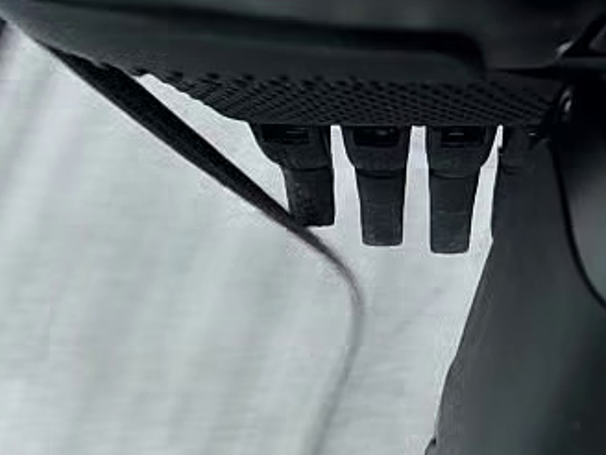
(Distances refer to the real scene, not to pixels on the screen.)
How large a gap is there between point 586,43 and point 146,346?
522 millimetres

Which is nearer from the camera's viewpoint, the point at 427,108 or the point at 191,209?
the point at 427,108

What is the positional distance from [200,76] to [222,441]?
0.470 metres

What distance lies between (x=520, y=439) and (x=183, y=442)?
0.486 m

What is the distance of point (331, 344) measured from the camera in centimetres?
48.1

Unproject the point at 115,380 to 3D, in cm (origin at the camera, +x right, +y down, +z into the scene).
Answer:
(-15.7, 13.2, 53.9)

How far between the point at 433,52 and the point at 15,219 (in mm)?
605

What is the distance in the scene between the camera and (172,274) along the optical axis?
0.538 meters

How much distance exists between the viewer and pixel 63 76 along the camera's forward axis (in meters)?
0.606

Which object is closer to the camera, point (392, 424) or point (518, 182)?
point (518, 182)

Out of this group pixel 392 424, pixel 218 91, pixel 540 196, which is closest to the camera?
pixel 540 196

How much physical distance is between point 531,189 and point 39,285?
580 mm

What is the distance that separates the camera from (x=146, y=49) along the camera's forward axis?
2.69 inches

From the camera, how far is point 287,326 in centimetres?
49.6

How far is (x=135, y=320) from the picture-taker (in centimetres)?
54.3

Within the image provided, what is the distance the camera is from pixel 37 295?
578 mm

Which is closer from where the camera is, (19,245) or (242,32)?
(242,32)

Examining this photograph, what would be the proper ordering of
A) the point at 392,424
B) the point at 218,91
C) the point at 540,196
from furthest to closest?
1. the point at 392,424
2. the point at 218,91
3. the point at 540,196

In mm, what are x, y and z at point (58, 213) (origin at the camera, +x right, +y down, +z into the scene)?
(-219, -14, 584)

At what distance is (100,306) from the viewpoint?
21.88 inches

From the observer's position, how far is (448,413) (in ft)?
0.280

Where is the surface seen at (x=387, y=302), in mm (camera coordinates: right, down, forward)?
(71, 63, 470)

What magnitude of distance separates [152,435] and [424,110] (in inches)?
19.81
